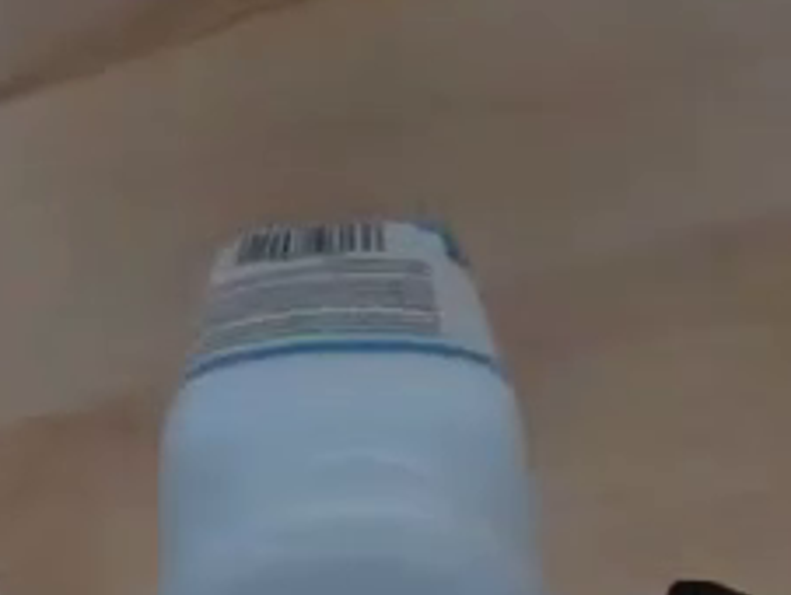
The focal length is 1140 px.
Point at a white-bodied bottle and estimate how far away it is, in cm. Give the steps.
Position in the image: (348, 589)
Edges: (159, 560), (537, 560)
Size in the image = 537 - 159 = 378 px
Actual size ≈ 3.4 cm
Distance = focal length * actual size / size in the image = 1140 * 3.4 / 378 = 10.3 cm
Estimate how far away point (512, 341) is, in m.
0.173
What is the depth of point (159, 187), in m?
0.166
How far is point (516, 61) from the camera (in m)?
0.154
